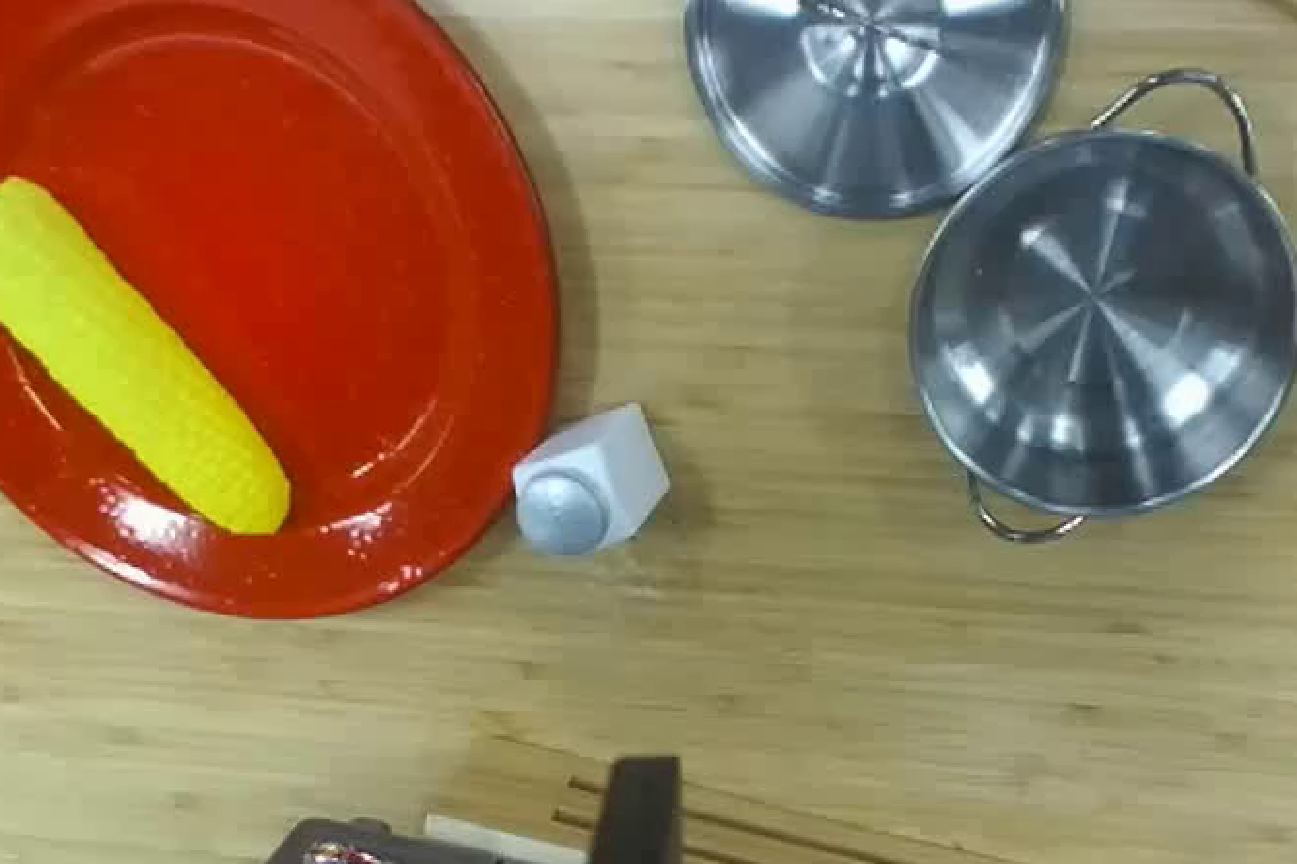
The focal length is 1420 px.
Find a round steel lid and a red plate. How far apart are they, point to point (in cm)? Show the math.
Round steel lid: pixel (876, 37), depth ≈ 46.4 cm
Red plate: pixel (202, 76), depth ≈ 49.3 cm
Difference in the image plane ≈ 23.2 cm
Depth difference = 49.3 - 46.4 = 2.9 cm
Total distance = sqrt(difference in the image plane^2 + depth difference^2) = sqrt(23.2^2 + 2.9^2) = 23.4 cm
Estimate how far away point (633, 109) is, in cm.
48.9
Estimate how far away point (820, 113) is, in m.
0.478
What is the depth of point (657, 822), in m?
0.141
